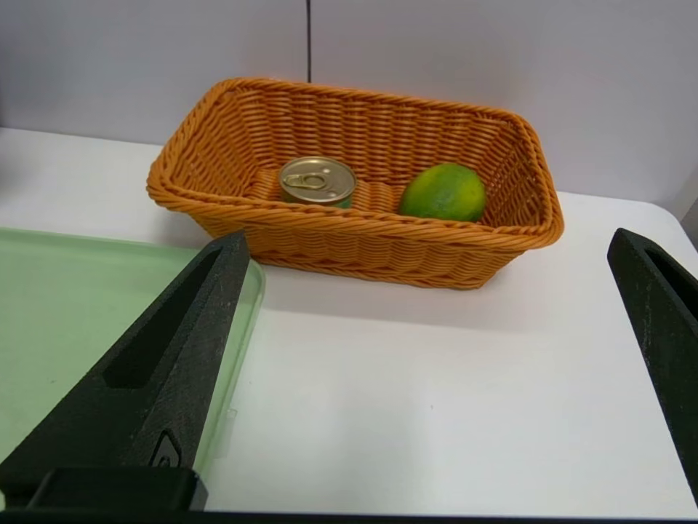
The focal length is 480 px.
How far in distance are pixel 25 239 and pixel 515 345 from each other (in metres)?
0.414

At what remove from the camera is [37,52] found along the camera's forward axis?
0.474 metres

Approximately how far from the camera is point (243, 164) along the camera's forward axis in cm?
46.8

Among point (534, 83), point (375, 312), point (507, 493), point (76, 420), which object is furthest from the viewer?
point (534, 83)

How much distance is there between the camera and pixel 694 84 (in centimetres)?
42.1

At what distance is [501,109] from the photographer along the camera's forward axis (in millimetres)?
443

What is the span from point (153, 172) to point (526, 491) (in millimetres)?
325

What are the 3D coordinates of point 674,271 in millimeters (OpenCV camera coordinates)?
(71, 2, 97)

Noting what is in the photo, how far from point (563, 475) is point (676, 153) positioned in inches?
14.79

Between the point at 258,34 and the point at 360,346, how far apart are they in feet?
0.960

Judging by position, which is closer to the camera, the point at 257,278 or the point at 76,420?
the point at 76,420

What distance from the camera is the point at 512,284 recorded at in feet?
1.376

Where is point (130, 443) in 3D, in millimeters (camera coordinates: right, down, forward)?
(-30, 25, 67)

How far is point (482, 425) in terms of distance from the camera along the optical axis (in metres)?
0.313

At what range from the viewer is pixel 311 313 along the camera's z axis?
1.251 ft

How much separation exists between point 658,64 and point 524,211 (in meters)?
0.203

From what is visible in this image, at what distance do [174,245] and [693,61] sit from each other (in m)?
0.496

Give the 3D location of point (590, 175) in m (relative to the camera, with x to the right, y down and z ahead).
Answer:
(0.267, -0.095, 0.502)

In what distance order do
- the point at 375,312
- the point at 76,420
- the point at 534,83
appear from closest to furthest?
the point at 76,420 < the point at 375,312 < the point at 534,83

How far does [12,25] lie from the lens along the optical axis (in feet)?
1.502

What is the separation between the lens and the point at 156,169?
1.136 feet

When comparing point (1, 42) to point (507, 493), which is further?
point (1, 42)

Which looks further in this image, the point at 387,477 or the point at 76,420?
the point at 387,477
